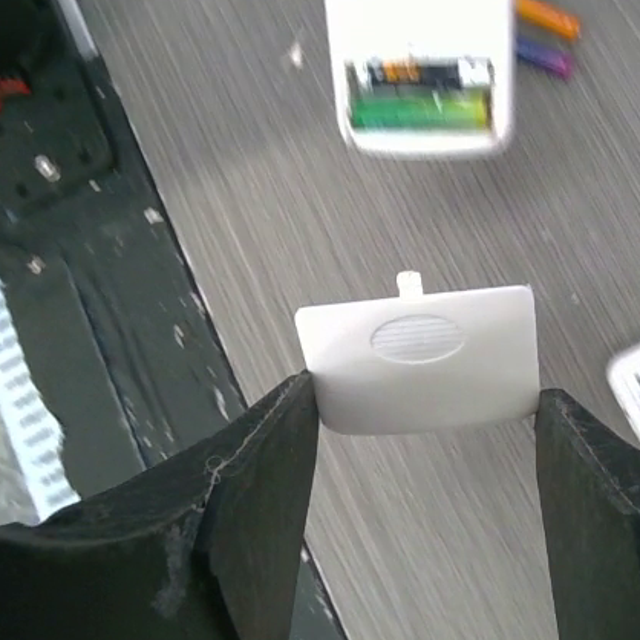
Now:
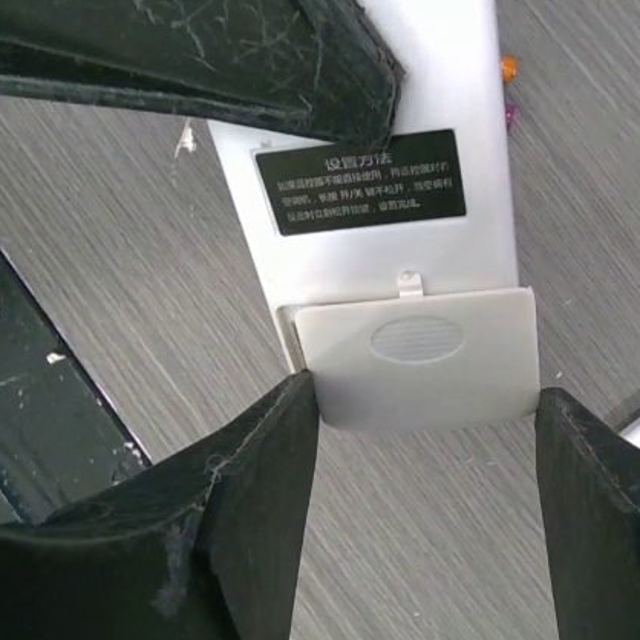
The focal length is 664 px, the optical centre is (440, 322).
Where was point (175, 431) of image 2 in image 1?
[235, 293]
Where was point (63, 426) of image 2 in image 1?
[147, 273]
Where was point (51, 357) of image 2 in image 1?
[149, 214]
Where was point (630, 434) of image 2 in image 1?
[626, 354]
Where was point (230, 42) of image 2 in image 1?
moved
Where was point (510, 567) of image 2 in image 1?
[501, 465]
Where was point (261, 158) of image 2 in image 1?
moved
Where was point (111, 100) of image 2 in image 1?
moved
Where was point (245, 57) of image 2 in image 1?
moved
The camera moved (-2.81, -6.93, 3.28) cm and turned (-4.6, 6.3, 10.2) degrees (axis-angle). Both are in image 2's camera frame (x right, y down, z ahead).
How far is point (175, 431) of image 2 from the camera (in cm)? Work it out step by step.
In image 1: (235, 293)
Lens distortion: small
Without the rotation = (235, 293) rotated by (4.6, -6.3, -10.2) degrees = (144, 282)
Disparity in y = 282 − 431 = -149 px
Pixels from centre = 282 − 322 = -40 px
Depth = (focal length × move down − pixels from centre × move ahead) ÷ disparity = (664 × (-6.93) − (-40) × 3.28) ÷ (-149) = (-4601.52 − (-131.2)) ÷ (-149) = -4470.32 ÷ (-149) = 30.0 cm
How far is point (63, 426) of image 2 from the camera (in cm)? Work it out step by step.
In image 1: (147, 273)
Lens distortion: small
Without the rotation = (147, 273) rotated by (4.6, -6.3, -10.2) degrees = (44, 278)
Disparity in y = 278 − 426 = -148 px
Pixels from centre = 278 − 322 = -44 px
Depth = (focal length × move down − pixels from centre × move ahead) ÷ disparity = (664 × (-6.93) − (-44) × 3.28) ÷ (-148) = (-4601.52 − (-144.32)) ÷ (-148) = -4457.2 ÷ (-148) = 30.1 cm
